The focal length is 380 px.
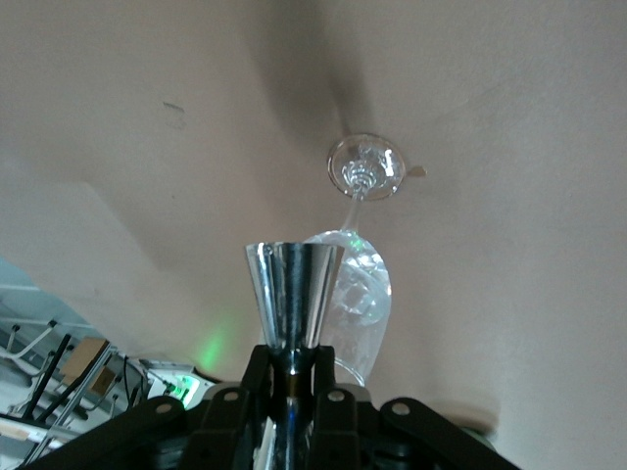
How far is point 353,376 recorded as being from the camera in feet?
0.748

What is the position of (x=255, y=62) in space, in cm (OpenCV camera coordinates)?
(-4.8, -13.7, 29.3)

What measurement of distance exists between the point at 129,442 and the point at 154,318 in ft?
2.146

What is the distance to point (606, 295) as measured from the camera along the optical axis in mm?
375

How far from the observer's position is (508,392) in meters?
0.563

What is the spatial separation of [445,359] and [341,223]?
286 millimetres

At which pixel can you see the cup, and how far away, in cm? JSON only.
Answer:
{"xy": [293, 289], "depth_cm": 13.4}

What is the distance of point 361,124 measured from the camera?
0.310 m

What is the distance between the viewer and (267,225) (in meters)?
0.429

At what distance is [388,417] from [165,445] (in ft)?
0.208

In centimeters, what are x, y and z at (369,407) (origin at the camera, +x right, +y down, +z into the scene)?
(1.7, 5.3, 11.9)

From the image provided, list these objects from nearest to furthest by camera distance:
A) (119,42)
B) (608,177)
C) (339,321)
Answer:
(339,321) < (608,177) < (119,42)

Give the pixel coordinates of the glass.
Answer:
[364, 294]

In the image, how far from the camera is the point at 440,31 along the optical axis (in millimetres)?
247

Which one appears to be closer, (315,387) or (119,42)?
(315,387)

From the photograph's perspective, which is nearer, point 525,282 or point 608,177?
point 608,177

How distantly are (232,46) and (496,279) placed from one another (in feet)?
1.101

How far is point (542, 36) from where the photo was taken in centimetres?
23.5

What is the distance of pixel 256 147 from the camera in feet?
1.159
